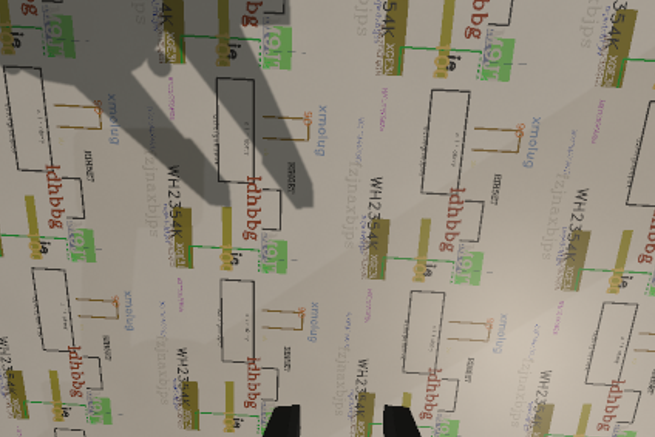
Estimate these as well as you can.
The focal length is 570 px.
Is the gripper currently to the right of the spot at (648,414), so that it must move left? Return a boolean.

false

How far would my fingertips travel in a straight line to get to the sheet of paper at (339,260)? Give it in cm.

The gap from the gripper tips to the sheet of paper at (339,260) is around 6.6 cm.

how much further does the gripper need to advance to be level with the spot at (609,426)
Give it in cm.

In the pointing direction, the distance still to close between the jaws and the spot at (609,426) is 6.0 cm.

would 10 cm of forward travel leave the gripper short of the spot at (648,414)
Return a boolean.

false

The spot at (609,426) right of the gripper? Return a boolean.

true

